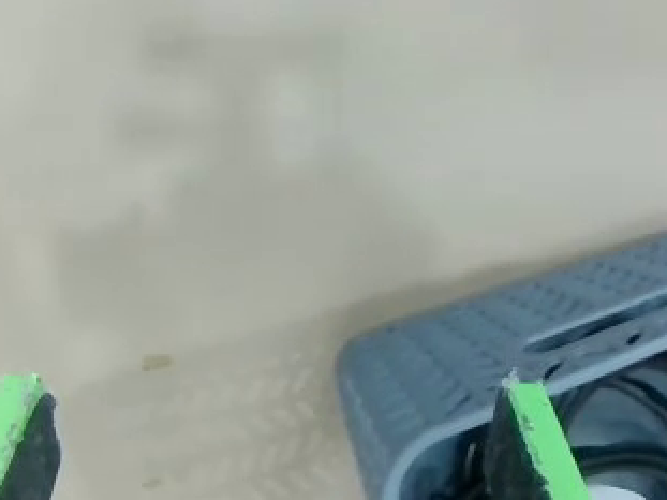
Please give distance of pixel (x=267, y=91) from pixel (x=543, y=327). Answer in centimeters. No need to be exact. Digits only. 15
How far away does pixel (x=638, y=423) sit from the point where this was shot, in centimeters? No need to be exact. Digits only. 38
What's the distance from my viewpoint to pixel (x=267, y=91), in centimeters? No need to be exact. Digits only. 32
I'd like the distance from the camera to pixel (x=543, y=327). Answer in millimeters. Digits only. 294
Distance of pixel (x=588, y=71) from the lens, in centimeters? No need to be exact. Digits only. 35
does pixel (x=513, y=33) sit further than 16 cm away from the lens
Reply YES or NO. YES
